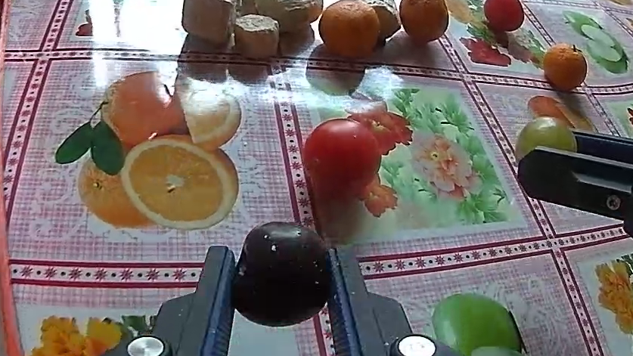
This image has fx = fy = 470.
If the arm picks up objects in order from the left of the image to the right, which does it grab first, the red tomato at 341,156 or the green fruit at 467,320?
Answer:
The red tomato
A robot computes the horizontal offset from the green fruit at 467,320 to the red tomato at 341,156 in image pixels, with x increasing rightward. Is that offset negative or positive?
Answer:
Negative
